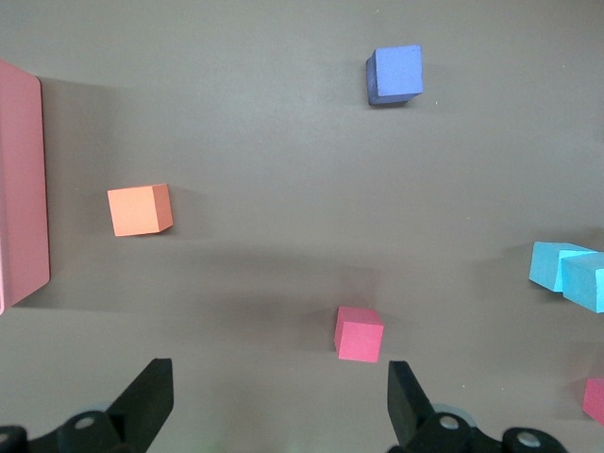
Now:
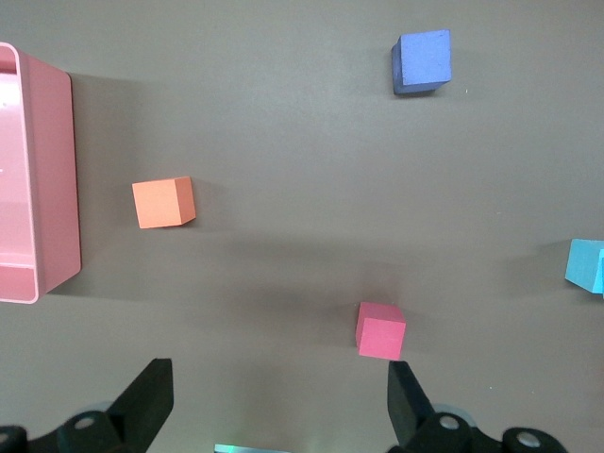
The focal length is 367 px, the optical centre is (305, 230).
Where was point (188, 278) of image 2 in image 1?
[164, 287]
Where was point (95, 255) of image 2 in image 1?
[66, 265]
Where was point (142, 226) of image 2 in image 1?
[117, 233]
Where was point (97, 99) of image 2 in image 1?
[69, 104]
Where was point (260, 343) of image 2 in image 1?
[239, 351]
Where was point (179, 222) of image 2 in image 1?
[157, 229]
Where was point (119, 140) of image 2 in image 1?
[92, 146]
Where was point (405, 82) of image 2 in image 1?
[380, 93]
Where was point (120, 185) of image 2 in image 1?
[92, 192]
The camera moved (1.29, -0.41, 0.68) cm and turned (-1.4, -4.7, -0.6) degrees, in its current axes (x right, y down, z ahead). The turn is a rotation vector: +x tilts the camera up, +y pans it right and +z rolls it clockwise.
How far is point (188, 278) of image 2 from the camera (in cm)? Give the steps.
Match in image 1: (164, 287)
Lens distortion: small
Without the rotation = (164, 287) rotated by (1.4, 4.7, 0.6) degrees = (197, 275)
Parallax in x = 197 - 188 = 9 px, too small to triangulate
Estimated depth ≈ 57.4 cm
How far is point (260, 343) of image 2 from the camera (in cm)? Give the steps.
Match in image 1: (239, 351)
Lens distortion: small
Without the rotation = (239, 351) rotated by (1.4, 4.7, 0.6) degrees = (269, 339)
Parallax in x = 269 - 260 = 9 px, too small to triangulate
Estimated depth ≈ 59.1 cm
